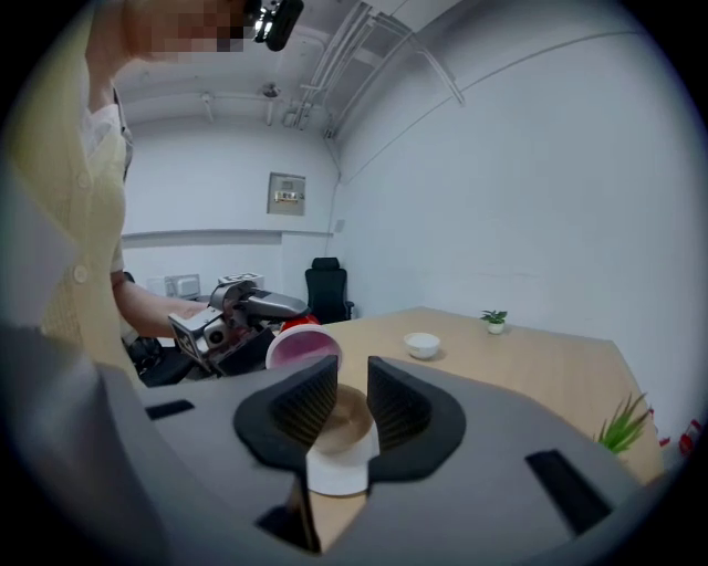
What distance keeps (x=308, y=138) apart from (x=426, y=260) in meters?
2.358

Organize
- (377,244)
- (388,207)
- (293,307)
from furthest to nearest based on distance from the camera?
(377,244)
(388,207)
(293,307)

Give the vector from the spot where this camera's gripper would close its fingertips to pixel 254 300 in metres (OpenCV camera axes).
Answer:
(-0.111, -0.022, 0.078)

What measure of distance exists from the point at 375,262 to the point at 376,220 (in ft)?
1.293

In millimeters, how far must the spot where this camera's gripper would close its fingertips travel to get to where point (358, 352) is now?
412

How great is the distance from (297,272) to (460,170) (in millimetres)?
1914

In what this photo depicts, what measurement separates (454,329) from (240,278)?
2.425ft

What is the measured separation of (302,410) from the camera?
69 mm

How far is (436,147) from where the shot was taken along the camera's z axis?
88.6 cm

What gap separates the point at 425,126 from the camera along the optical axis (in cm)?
92.4

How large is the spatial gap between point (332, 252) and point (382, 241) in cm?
90.0

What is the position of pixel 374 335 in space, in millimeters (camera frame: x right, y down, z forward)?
(83, 229, 606)

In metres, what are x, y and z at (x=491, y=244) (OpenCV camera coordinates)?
(0.694, -0.150, 0.683)

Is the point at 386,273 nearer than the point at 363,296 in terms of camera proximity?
Yes

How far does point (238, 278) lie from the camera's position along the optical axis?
23.0 centimetres

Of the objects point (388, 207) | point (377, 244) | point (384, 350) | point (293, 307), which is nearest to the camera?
point (293, 307)

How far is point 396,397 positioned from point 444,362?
1.400 ft

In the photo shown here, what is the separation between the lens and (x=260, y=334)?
0.213 metres

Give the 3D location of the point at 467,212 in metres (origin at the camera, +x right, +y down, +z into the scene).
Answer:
(0.633, -0.343, 0.782)

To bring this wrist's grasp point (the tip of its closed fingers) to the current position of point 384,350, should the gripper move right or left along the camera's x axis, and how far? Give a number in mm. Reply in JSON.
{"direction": "right", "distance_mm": 105}

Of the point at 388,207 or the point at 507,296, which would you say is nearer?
the point at 507,296

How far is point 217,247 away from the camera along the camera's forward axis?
1.601 meters

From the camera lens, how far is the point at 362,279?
69.25 inches

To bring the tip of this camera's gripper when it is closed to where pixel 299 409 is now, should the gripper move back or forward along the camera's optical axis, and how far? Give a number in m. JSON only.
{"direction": "back", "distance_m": 0.040}

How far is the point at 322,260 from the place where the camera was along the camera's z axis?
6.827 feet

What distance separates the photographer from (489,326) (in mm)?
525

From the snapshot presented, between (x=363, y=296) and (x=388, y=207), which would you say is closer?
(x=388, y=207)
